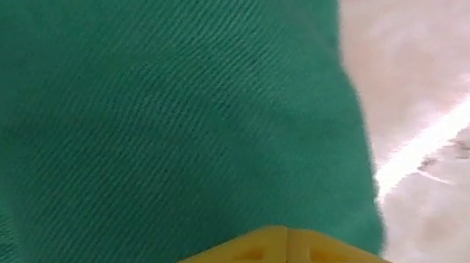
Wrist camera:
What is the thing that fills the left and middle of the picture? a piece of ribbed fabric
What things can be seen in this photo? A green ribbed cloth, yellow gripper tips and a pale, marbled surface with a bright streak of light.
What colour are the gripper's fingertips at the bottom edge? yellow
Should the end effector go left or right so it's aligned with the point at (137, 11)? left
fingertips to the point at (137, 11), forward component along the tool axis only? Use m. 0.033
